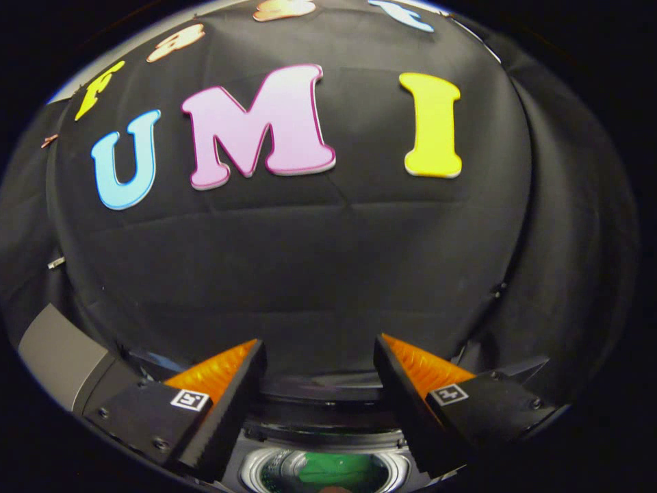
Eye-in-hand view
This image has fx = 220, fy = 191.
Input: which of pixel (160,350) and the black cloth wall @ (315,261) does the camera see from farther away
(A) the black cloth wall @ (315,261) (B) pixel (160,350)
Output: B
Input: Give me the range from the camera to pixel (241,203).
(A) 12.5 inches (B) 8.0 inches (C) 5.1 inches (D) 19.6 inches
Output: D
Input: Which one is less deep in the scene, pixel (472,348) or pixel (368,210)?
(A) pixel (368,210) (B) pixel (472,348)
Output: A
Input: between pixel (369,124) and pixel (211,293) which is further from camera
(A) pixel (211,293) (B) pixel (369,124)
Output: A
